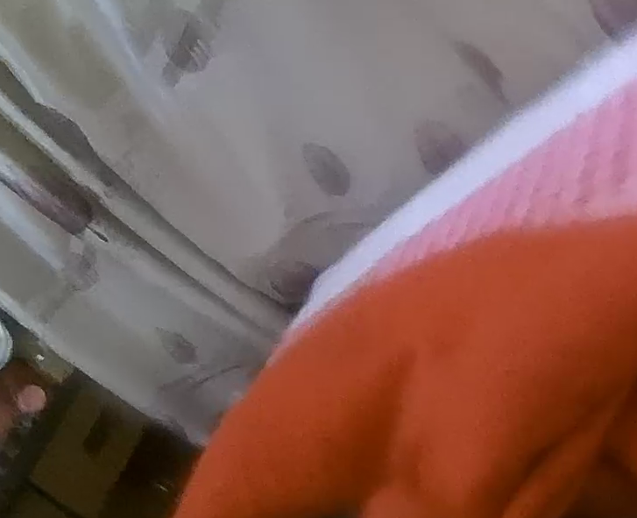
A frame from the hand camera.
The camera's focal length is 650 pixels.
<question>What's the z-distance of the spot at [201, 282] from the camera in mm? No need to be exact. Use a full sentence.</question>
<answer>Relative to the camera, the spot at [201, 282] sits at a depth of 865 mm.</answer>
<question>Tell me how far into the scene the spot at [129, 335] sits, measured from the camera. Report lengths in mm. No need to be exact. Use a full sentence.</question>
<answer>Measured from the camera, the spot at [129, 335] is 1137 mm away.</answer>
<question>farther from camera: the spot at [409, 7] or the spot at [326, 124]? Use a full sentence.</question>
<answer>From the camera's viewpoint, the farther of the spot at [409, 7] and the spot at [326, 124] is the spot at [326, 124].</answer>
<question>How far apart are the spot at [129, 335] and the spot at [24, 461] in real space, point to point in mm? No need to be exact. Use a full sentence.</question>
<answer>The vector from the spot at [129, 335] to the spot at [24, 461] has a length of 300 mm.</answer>
